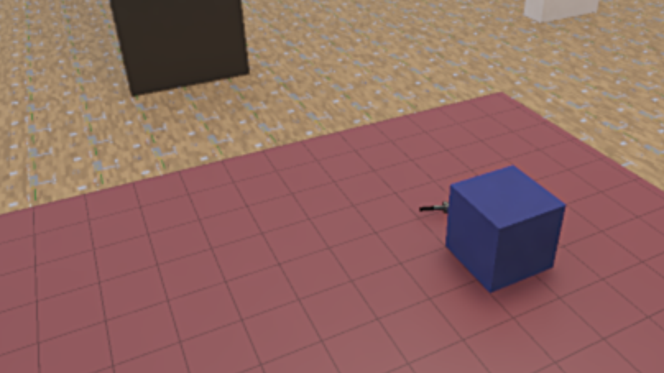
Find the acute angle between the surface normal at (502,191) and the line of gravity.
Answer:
0 degrees
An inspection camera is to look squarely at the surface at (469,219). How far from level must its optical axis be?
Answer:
0 degrees
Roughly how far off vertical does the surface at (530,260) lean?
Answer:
0 degrees
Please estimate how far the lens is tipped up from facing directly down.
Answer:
55 degrees
